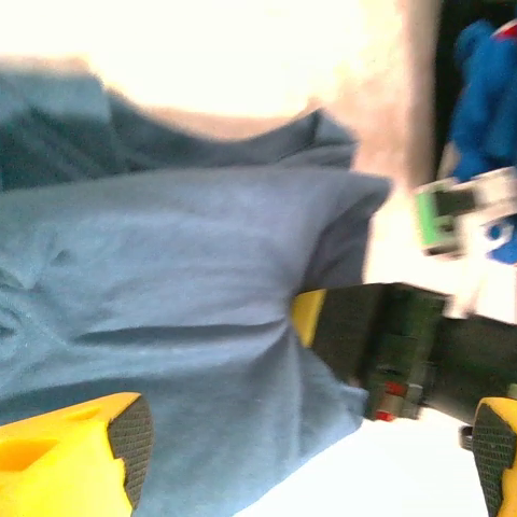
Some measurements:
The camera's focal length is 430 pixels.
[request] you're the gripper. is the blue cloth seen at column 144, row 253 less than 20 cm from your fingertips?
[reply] yep
